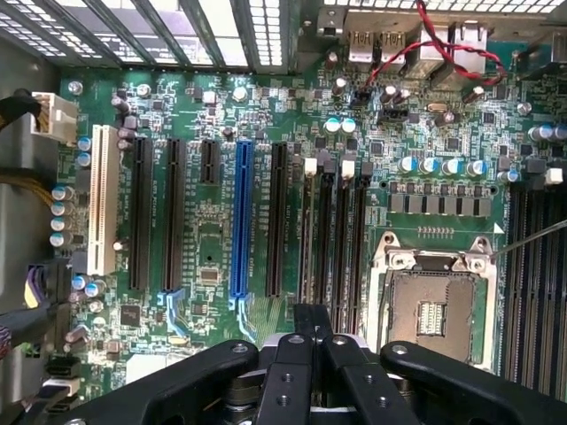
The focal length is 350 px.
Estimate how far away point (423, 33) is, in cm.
18.0
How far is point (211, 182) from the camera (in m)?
0.203
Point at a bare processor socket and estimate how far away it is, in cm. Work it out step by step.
Location: (435, 306)
Edges: (370, 295), (495, 303)
Apparent size = √((495 − 370)² + (303 − 295)²) = 125 px
True size ≈ 7.6 cm
Distance = focal length × true size ÷ apparent size = 350 × 7.6 ÷ 125 = 21.3 cm
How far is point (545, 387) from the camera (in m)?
0.209
